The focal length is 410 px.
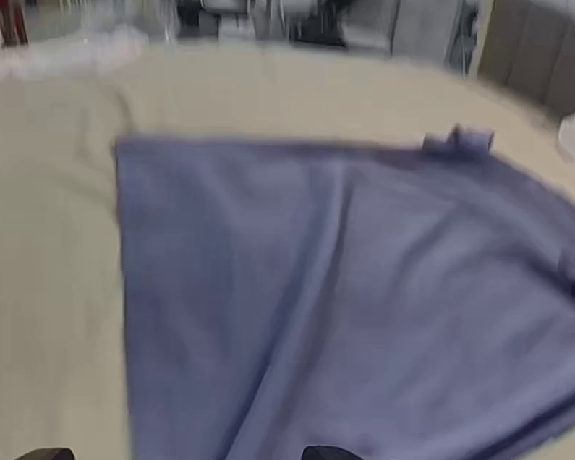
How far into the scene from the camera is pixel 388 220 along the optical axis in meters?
0.419

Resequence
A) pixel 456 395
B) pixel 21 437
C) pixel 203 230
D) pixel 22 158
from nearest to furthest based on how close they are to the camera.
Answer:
pixel 21 437 < pixel 456 395 < pixel 203 230 < pixel 22 158

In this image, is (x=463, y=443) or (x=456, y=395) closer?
(x=463, y=443)

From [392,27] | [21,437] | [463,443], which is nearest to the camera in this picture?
[21,437]

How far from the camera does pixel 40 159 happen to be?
404 mm

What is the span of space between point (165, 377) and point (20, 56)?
3.054ft

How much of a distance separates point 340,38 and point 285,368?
276.1 centimetres

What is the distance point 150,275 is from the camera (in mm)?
286

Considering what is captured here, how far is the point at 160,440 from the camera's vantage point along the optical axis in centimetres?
19.0

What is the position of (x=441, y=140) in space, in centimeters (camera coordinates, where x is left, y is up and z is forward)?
(-23.5, 13.4, 59.3)

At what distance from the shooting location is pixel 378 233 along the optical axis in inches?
15.59

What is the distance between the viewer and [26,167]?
1.270 ft

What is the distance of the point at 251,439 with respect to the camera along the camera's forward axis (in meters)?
0.203

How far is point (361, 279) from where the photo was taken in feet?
1.094

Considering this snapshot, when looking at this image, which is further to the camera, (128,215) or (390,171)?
(390,171)

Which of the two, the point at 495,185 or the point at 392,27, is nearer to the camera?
the point at 495,185

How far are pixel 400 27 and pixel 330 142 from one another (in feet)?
11.345

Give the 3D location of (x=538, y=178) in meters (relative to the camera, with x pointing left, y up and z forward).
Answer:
(-0.449, 0.098, 0.654)

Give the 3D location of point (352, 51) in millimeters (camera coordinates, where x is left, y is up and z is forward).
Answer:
(-486, 1209, 2668)

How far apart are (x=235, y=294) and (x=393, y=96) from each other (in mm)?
707

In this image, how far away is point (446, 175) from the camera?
1.819 feet

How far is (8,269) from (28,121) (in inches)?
13.09

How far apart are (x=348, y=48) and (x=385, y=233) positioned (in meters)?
2.590
